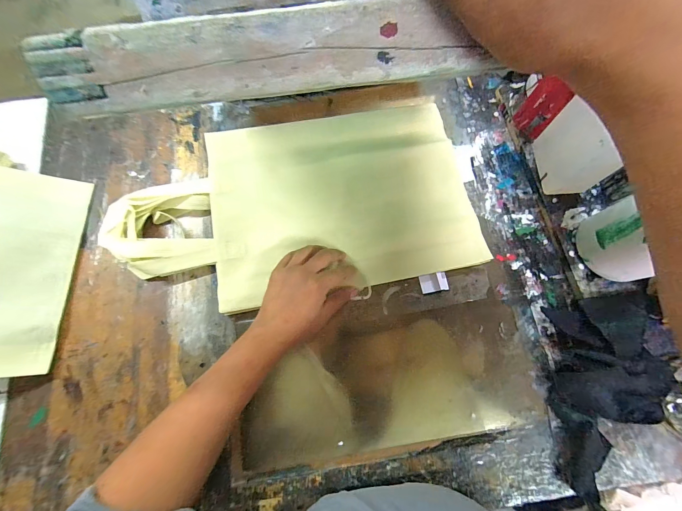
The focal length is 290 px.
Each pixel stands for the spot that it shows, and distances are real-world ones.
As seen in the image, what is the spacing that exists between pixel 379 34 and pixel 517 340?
16.42 inches

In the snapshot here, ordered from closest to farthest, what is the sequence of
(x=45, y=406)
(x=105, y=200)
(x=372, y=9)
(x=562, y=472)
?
(x=372, y=9), (x=562, y=472), (x=45, y=406), (x=105, y=200)

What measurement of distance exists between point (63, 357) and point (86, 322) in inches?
1.99

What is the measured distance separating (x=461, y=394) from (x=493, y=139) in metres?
0.48

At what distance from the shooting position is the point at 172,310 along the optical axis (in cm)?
43.3

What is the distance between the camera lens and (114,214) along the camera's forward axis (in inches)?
17.13

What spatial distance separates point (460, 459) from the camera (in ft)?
1.22

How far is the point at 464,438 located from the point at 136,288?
51.2cm

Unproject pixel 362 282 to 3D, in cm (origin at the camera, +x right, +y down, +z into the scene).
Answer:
(3.2, 4.0, 43.2)

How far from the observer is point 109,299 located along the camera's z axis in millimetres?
442

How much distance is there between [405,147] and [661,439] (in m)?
0.53

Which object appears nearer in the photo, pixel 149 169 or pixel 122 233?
pixel 122 233

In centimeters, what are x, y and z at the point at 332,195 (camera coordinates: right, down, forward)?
(-1.3, -9.9, 48.1)

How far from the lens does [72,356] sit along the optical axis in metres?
0.41

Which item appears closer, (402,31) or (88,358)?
(402,31)

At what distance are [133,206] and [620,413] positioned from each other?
70.3 cm

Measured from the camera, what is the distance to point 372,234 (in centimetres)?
46.8

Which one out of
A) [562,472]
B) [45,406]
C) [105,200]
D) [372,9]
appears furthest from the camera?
[105,200]

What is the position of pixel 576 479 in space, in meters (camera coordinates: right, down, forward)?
(0.288, 0.275, 0.359)

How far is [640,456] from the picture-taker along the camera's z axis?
1.212 ft

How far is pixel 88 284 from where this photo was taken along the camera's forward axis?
446 millimetres

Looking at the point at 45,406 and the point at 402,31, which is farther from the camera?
the point at 45,406

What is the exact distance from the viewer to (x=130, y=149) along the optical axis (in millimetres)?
505
